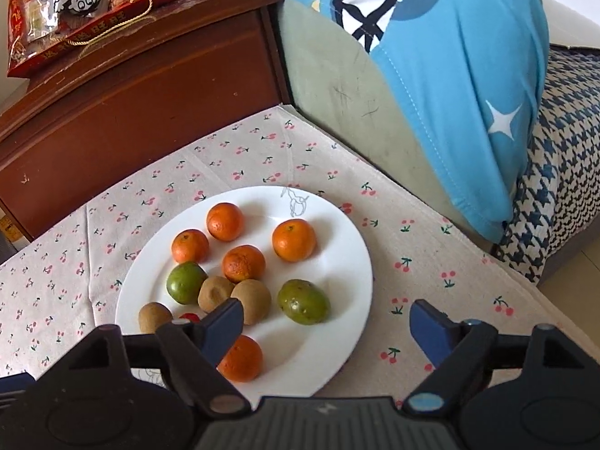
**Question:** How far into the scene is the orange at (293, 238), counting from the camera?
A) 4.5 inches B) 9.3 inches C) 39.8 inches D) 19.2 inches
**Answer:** B

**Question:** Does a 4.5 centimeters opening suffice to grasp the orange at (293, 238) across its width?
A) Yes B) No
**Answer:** A

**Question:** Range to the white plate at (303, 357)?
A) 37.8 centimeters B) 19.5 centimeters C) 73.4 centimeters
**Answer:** B

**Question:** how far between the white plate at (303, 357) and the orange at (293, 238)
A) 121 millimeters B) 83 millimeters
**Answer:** B

